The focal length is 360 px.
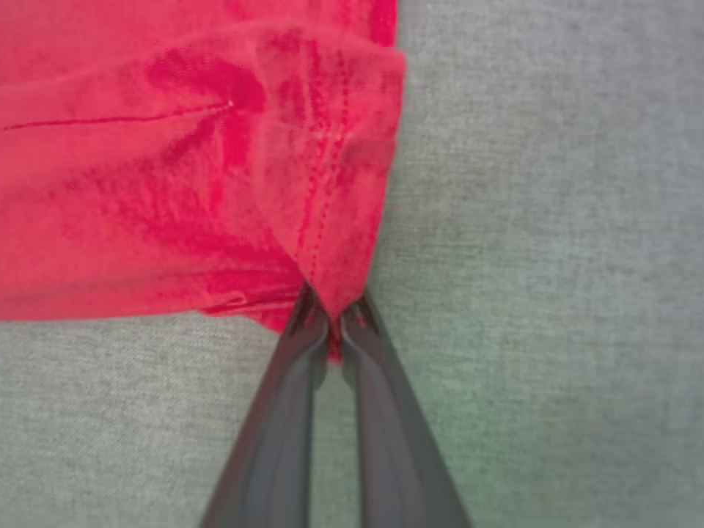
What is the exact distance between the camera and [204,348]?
0.326 feet

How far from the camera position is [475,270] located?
10.1 centimetres

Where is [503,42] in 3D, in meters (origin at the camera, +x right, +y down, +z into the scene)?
(0.043, -0.063, 0.102)

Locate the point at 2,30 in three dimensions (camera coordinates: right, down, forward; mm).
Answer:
(-102, -69, 93)

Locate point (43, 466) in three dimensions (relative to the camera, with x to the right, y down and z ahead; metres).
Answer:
(-0.095, 0.063, 0.101)

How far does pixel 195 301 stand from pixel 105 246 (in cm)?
2.9

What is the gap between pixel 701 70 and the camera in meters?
0.105

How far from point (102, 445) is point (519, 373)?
12.3 centimetres

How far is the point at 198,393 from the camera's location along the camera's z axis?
0.100m

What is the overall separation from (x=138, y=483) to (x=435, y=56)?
0.498ft

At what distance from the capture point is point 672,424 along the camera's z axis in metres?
0.104

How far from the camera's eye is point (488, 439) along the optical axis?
0.103 meters

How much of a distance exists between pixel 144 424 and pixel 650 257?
0.501 ft

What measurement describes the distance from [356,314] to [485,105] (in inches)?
2.71

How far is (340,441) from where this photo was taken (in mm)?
101

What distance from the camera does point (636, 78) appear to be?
0.103 meters

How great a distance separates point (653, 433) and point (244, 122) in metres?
0.144

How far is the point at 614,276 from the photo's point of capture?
102 mm
